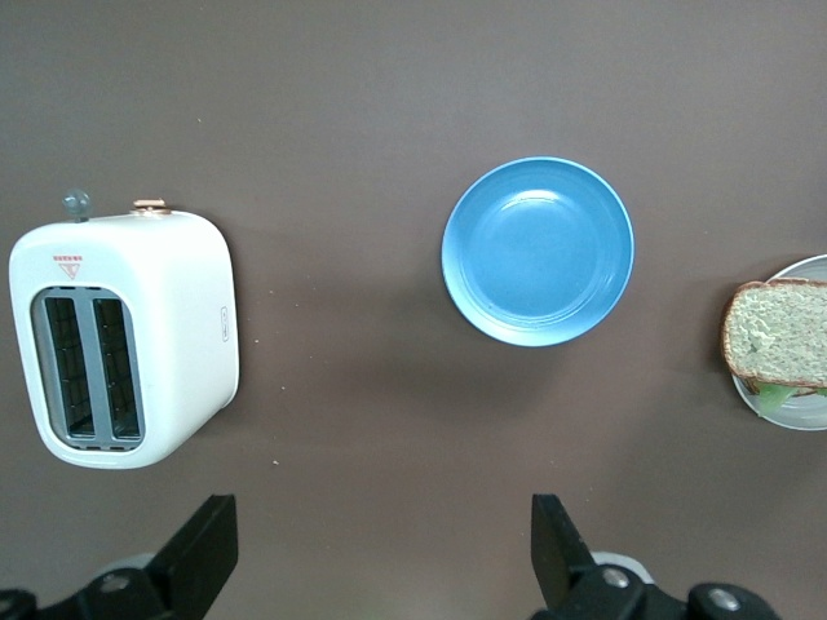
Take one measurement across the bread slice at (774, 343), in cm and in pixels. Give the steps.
Real size ≈ 10.7 cm
Edges: (774, 279), (774, 382)
Size in pixels = 382 - 279 = 103 px
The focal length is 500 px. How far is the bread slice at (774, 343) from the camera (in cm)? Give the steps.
Distance from the camera = focal length * real size / size in pixels = 500 * 10.7 / 103 = 51.9 cm
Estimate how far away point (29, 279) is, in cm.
40.7
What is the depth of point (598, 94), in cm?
50.5
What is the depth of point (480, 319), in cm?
54.6
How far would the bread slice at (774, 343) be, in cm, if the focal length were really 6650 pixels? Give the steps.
Distance from the camera = focal length * real size / size in pixels = 6650 * 10.7 / 103 = 690.8 cm
